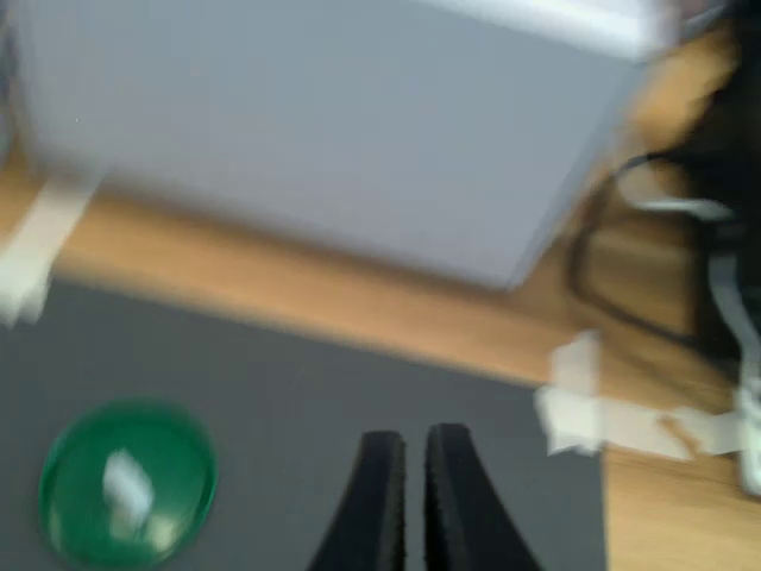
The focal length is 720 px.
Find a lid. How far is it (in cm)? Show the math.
Pixel: (83, 524)
Edges: (39, 485), (215, 485)
Span in pixels = 215 - 39 = 176 px
Physical span ≈ 8.5 cm
Depth = focal length × physical span / span in pixels = 720 × 8.5 / 176 = 34.8 cm
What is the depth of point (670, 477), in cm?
43.4
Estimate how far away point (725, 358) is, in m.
0.47
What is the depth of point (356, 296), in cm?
46.5
